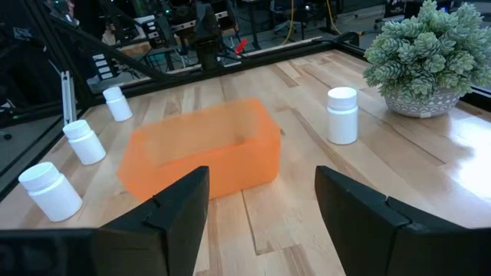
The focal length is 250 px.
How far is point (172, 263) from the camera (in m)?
0.068
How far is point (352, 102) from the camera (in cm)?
32.1
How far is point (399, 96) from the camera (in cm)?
33.9
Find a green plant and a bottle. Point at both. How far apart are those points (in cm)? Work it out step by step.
Green plant: at (428, 53), depth: about 29.2 cm
Bottle: at (51, 192), depth: about 30.4 cm
Difference in the image plane: about 48.5 cm
Depth difference = 30.4 - 29.2 = 1.2 cm
Total distance = sqrt(difference in the image plane^2 + depth difference^2) = sqrt(48.5^2 + 1.2^2) = 48.5 cm
